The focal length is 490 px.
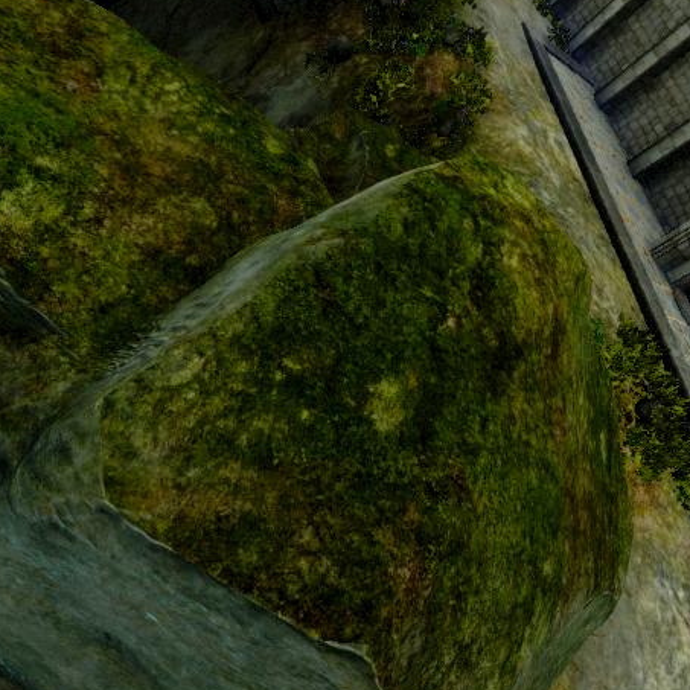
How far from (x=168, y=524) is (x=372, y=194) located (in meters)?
2.02

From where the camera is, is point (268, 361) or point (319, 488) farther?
point (268, 361)

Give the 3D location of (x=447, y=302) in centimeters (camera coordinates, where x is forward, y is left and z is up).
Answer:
(266, -58, 24)

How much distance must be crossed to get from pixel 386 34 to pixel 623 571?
44.1 ft

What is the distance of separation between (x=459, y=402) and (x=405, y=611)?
1.00m

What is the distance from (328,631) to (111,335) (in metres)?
2.11

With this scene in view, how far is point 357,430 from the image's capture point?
7.62 ft

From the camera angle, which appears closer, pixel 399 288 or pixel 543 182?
pixel 399 288

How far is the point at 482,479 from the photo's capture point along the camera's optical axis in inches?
93.5

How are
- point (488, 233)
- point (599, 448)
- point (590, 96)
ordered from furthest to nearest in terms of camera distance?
point (590, 96) → point (599, 448) → point (488, 233)

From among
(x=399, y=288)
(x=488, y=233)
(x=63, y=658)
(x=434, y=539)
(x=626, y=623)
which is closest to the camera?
(x=434, y=539)

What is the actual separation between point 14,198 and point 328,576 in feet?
9.45

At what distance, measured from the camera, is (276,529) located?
7.02ft

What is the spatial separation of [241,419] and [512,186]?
253 cm

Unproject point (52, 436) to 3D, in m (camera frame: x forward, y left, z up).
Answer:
(2.41, 1.32, -0.42)

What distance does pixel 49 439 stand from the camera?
241 cm

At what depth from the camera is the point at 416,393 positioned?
8.05ft

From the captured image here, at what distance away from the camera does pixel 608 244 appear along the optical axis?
12062 millimetres

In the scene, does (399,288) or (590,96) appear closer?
(399,288)

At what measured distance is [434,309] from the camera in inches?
104

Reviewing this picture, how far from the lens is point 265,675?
7.66 ft

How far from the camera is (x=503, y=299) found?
2778 millimetres

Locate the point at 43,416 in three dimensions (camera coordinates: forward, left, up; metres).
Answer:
(2.64, 1.49, -0.36)
